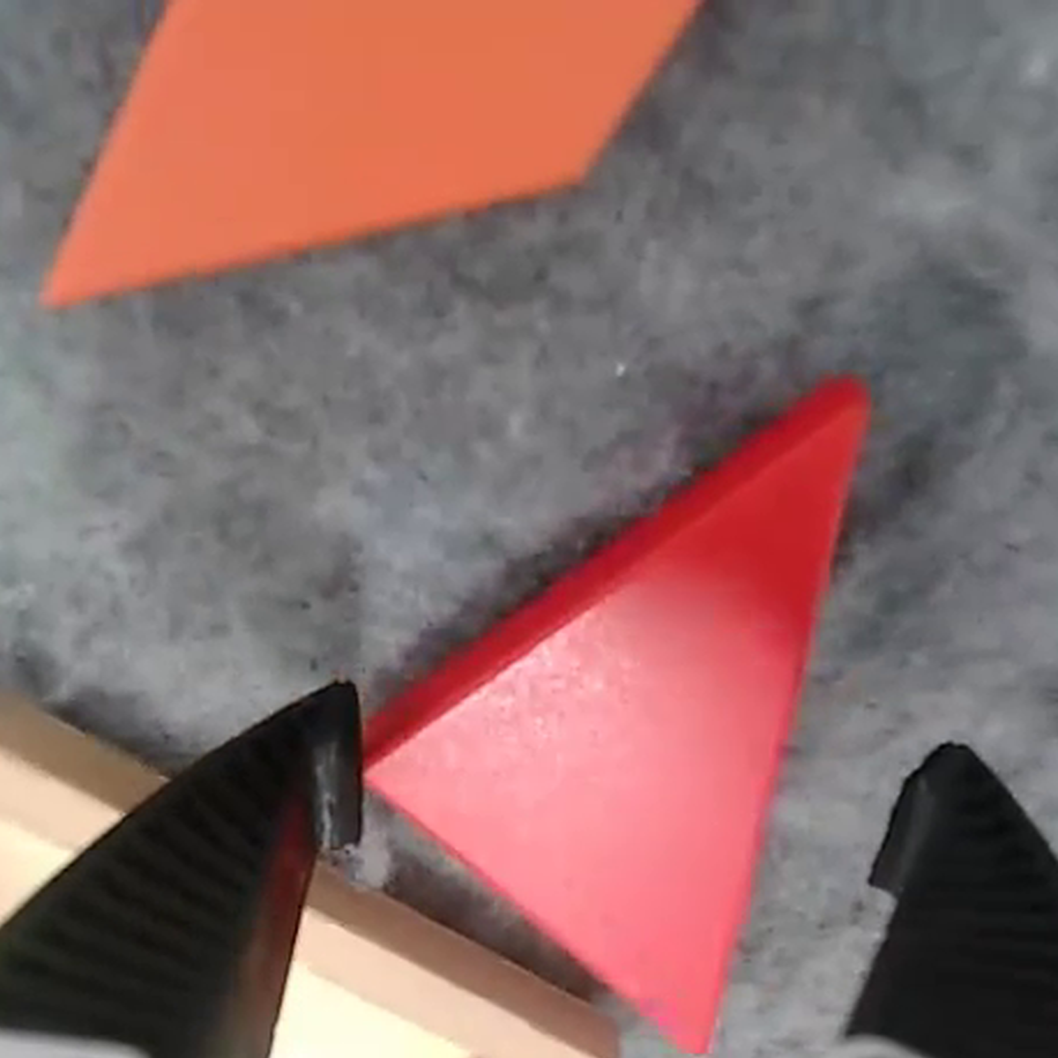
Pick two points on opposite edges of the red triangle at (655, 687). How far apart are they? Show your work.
Actual size ≈ 3.7 cm
Edges: (473, 641), (794, 722)
Size in the image = √((794 − 473)² + (722 − 641)²) = 331 px
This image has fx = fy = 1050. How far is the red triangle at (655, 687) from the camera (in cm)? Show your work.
Depth = focal length × actual size / size in the image = 1050 × 3.7 / 331 = 11.7 cm
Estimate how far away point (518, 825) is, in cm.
12.9
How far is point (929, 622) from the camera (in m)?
0.12
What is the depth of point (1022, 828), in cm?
10.0
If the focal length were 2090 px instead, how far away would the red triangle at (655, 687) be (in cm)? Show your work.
Depth = focal length × actual size / size in the image = 2090 × 3.7 / 331 = 23.4 cm
